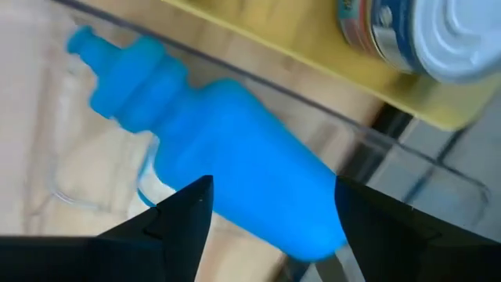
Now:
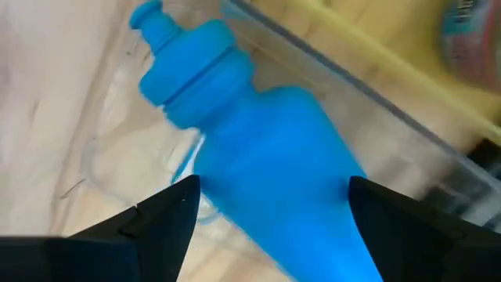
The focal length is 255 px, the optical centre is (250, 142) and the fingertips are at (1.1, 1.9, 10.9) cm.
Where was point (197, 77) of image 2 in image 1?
[140, 87]
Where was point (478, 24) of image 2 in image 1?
[356, 13]
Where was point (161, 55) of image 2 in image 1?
[103, 74]
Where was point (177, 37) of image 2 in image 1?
[115, 56]
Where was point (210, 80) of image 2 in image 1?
[152, 87]
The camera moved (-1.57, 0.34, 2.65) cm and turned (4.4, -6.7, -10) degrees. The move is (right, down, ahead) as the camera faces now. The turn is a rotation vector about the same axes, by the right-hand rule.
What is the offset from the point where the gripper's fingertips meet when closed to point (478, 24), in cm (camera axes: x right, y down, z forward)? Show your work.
In image 1: (356, 13)
Lens distortion: small
Corrected for the turn = (356, 13) rotated by (-4.4, 6.7, 10) degrees = (409, 53)
Shift in x = 409 - 478 = -69 px
Pixels from centre = 409 - 250 = 159 px
Depth = (focal length * move right - pixels from centre * move ahead) / shift = (255 * (-1.57) - 159 * 2.65) / (-69) = (-400.35 - 421.35) / (-69) = -821.7 / (-69) = 11.9 cm
Right of the camera = (x - centre x) * depth / focal length = (478 - 250) * 11.9 / 255 = 10.6 cm
Down from the camera = (y - centre y) * depth / focal length = (24 - 142) * 11.9 / 255 = -5.5 cm
From the fingertips = (right, down, depth) - fingertips = (10.6, -5.5, 11.9) - (1.1, 1.9, 10.9) = (9.5, -7.4, 1.0) cm
If I closed now, would that point be between the fingertips? no
